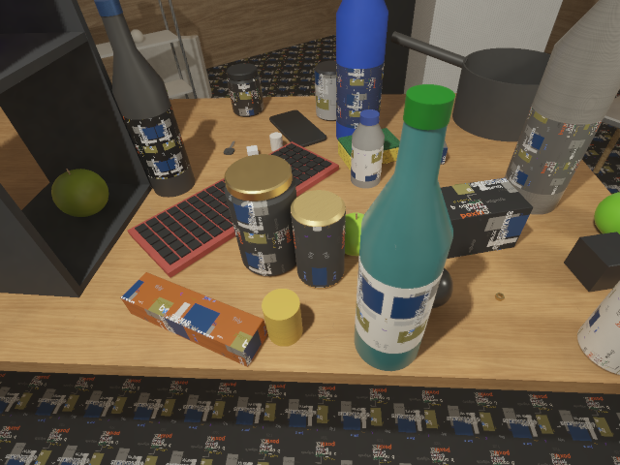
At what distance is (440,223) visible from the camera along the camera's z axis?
0.928ft

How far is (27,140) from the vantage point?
64.0cm

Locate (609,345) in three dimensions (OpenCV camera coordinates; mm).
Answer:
(310, 117, 383)

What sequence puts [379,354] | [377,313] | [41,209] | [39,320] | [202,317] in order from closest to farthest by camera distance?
[377,313]
[379,354]
[202,317]
[39,320]
[41,209]

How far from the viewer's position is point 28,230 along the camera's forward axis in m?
0.427

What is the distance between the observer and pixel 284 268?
1.687ft

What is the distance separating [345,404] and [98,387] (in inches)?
33.14

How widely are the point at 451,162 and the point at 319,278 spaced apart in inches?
15.33

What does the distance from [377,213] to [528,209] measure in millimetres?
304

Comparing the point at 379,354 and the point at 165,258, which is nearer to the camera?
the point at 379,354

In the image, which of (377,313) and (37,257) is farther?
(37,257)

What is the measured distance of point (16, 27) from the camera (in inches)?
20.02

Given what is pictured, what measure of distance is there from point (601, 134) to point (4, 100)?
9.360 ft

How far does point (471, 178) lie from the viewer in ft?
2.179

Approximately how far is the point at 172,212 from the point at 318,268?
28.4 cm

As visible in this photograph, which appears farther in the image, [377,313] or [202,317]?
[202,317]

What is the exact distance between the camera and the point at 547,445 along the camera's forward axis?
3.539ft

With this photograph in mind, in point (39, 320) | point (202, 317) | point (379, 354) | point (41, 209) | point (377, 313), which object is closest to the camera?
point (377, 313)

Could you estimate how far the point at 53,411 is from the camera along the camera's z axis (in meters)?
1.218

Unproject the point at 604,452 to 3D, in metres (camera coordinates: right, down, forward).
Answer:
(0.838, 0.628, 1.058)

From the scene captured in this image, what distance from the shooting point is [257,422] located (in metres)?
1.161

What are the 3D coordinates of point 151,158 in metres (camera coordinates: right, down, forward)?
(-0.261, -0.122, 0.611)

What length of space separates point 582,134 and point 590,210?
16.1cm
